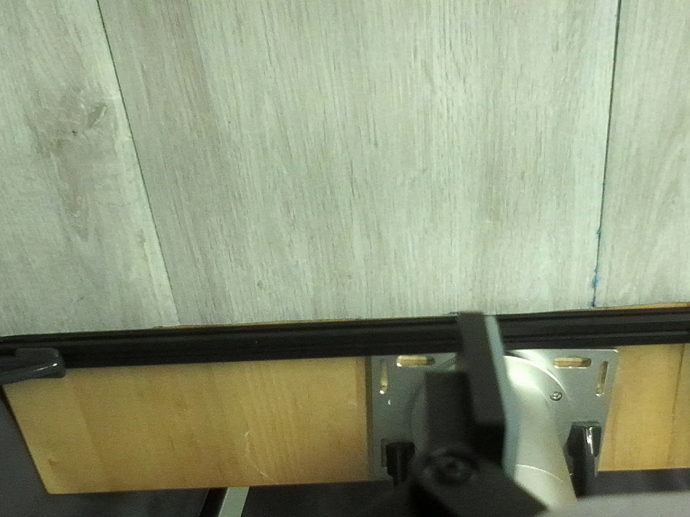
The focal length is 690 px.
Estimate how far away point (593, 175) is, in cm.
45.6
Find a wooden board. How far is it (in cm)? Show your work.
Location: (369, 134)
Edge pixels: (141, 161), (603, 161)
Apparent size = 603 - 141 = 462 px
Real size ≈ 30.4 cm
Distance from the camera = focal length · real size / apparent size = 690 · 30.4 / 462 = 45.4 cm
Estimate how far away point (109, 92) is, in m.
0.43
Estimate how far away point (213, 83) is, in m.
0.43
